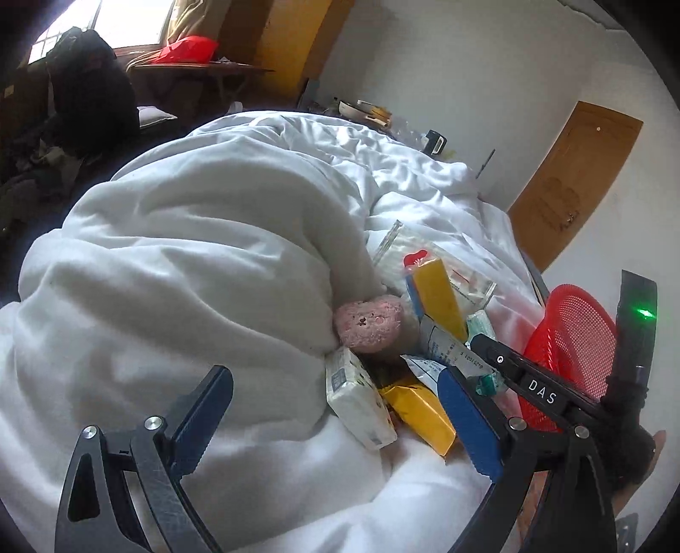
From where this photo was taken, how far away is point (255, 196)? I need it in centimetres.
Close to 19.3 centimetres.
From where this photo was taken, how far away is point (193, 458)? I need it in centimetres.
Close to 6.3 centimetres.
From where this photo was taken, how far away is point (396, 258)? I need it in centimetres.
Close to 29.1 centimetres.
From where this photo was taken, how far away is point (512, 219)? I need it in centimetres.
Close to 220.3 centimetres.
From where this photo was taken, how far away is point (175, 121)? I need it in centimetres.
Close to 86.5 centimetres.
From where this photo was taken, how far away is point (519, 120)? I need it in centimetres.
Close to 160.7 centimetres.
